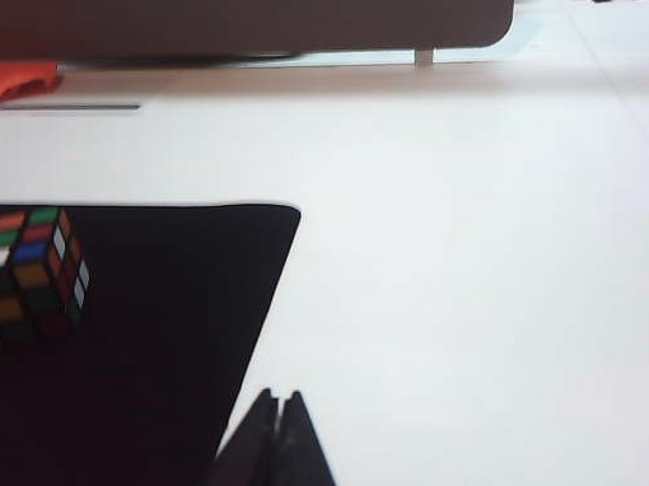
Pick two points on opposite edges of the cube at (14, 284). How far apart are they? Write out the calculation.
Physical size ≈ 7.8 cm
Edge pixels: (0, 215), (26, 342)
Size in the image = √((26 − 0)² + (342 − 215)²) = 130 px
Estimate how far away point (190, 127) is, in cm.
60.1
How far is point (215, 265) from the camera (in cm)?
38.9
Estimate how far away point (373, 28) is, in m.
0.690
